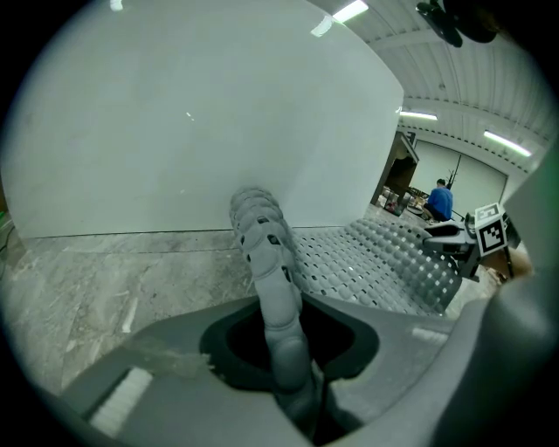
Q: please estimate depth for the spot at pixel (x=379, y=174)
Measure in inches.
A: 16.3in.
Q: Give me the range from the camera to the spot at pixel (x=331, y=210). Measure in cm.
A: 39.2cm.
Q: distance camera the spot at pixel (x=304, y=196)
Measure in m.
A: 0.317m.
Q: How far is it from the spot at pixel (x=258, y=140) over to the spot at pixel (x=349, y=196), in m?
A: 0.329m.
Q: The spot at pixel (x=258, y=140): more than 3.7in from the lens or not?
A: Yep.
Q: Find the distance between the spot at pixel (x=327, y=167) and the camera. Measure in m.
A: 0.299m.
